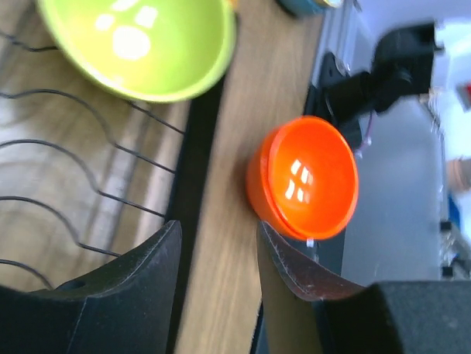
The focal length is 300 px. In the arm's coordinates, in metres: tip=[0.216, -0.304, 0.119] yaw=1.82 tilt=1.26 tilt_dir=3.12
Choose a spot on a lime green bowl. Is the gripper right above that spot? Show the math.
Lime green bowl: pixel (156, 50)
Spot straight below the gripper: (130, 246)
Gap right in the picture ≈ -0.013 m, ignoring height (the point only appears right of the landing spot because of the viewpoint)
Gap up in the picture ≈ 0.140 m
Picture right, in the arm's axes = (cos(yaw), sin(yaw)) = (cos(1.82), sin(1.82)) = (-0.247, 0.969)
Picture up, in the arm's axes = (-sin(yaw), cos(yaw)) = (-0.969, -0.247)
Move = gap right · picture right + gap up · picture up = -0.013 · (-0.247, 0.969) + 0.140 · (-0.969, -0.247) = (-0.132, -0.047) m
New position = tip + move = (0.216, -0.304) + (-0.132, -0.047) = (0.084, -0.351) m
Distance to move = √((-0.132)² + (-0.047)²) = 0.140 m
Lined up (within 0.02 m)? 0.140 ≥ 0.02, so no
